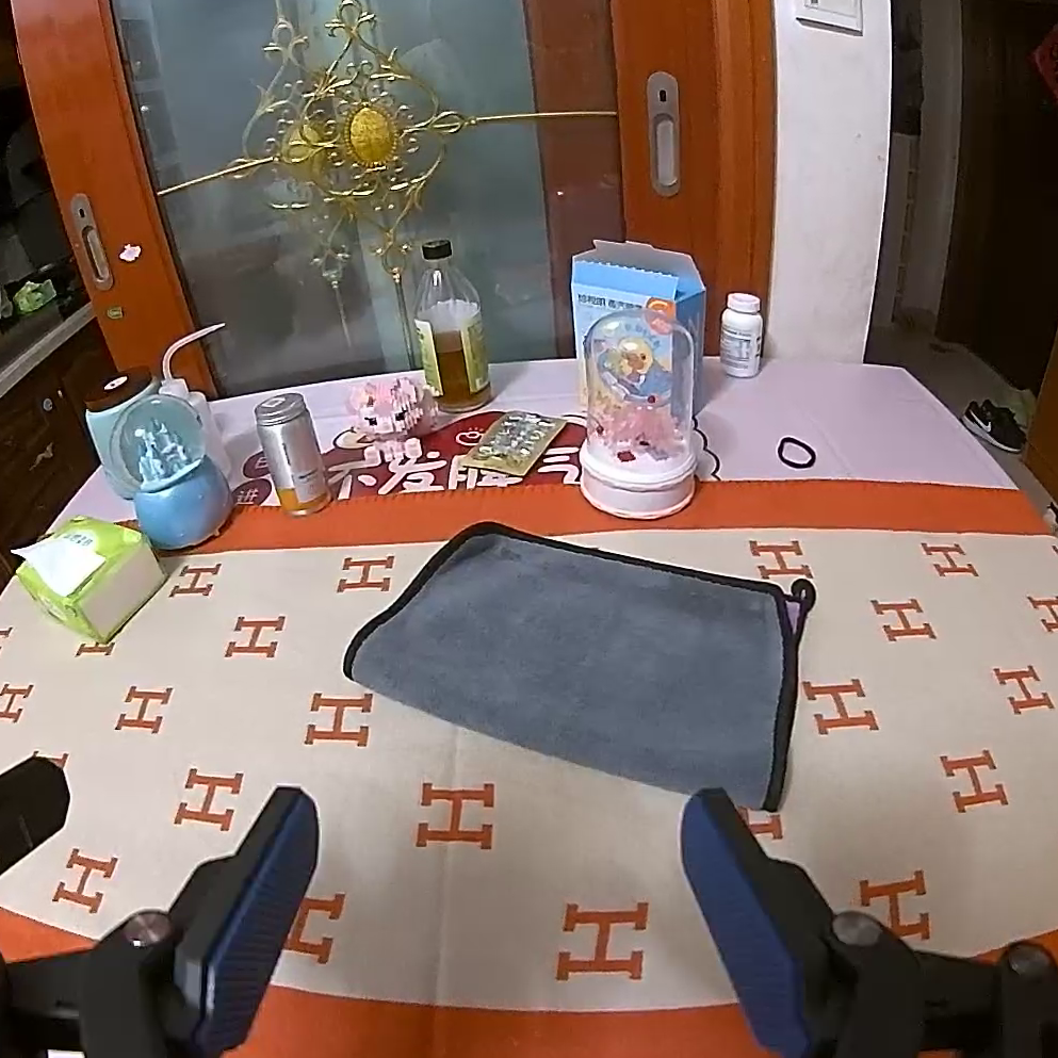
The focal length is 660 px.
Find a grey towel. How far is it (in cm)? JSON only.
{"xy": [635, 668], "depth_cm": 44.2}
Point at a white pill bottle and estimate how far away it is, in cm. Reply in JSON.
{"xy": [742, 322], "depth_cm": 68.7}
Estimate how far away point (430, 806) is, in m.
0.394
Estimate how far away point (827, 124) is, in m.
0.541
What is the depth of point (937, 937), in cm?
28.6
